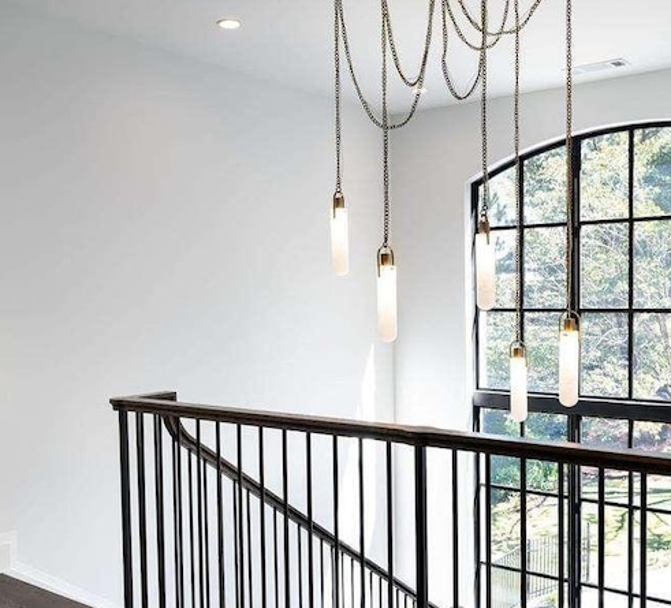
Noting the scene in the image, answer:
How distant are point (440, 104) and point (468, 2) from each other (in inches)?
83.0

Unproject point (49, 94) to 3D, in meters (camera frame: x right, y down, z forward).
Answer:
(-1.36, -1.00, 3.76)

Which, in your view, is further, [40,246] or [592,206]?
[592,206]

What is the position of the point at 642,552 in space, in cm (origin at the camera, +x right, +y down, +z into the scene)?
(68, 55, 172)

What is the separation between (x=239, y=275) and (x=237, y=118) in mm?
954

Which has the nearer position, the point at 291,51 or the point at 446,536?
the point at 291,51

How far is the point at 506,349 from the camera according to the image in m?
5.85

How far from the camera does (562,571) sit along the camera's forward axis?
1853 millimetres

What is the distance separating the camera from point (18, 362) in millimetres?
3603

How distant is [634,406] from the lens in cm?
525

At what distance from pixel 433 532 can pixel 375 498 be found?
1.80 ft

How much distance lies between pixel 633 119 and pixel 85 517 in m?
4.06

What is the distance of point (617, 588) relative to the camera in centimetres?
537

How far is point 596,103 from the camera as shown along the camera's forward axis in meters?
5.18

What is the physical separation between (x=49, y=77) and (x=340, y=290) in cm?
255

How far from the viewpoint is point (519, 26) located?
3660mm

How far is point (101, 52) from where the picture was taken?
13.1 ft

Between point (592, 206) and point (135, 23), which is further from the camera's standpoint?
point (592, 206)

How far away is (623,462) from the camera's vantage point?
5.55 ft

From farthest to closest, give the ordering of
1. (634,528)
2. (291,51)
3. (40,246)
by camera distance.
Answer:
1. (634,528)
2. (291,51)
3. (40,246)

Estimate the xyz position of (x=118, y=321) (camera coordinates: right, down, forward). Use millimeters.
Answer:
(-1128, 93, 4064)

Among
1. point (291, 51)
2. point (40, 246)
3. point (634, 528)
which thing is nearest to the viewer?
point (40, 246)

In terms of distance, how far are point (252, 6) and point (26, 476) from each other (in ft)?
7.96
